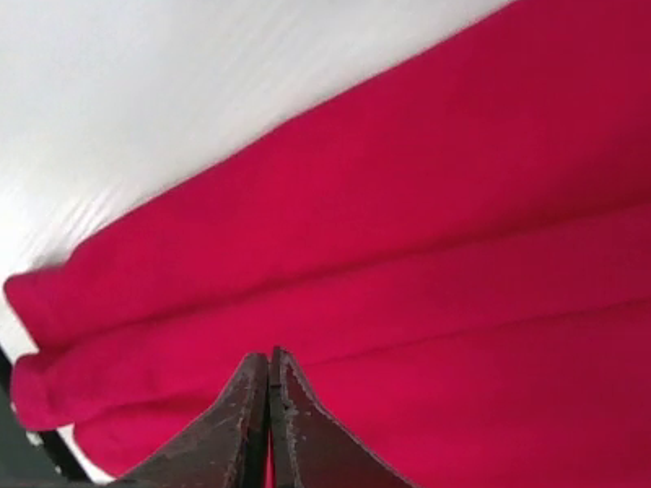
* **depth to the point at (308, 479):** 0.077m
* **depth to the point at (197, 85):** 0.225m
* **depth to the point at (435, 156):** 0.191m
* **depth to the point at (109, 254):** 0.254m
